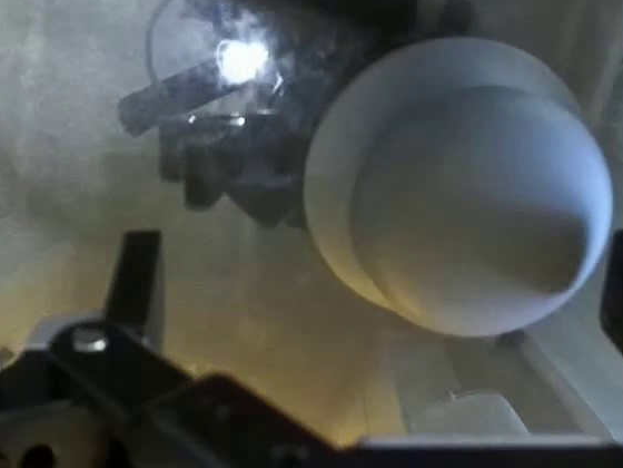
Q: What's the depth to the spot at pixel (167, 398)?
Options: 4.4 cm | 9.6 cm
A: 9.6 cm
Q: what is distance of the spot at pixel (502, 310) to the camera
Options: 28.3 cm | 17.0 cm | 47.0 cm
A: 17.0 cm
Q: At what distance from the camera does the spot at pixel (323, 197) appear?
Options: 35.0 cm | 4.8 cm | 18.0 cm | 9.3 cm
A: 18.0 cm
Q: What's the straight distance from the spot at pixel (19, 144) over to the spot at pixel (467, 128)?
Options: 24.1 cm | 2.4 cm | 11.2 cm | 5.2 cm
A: 11.2 cm
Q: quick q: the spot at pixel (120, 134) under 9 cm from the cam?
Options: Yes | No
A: No
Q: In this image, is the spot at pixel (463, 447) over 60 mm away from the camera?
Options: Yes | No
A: Yes
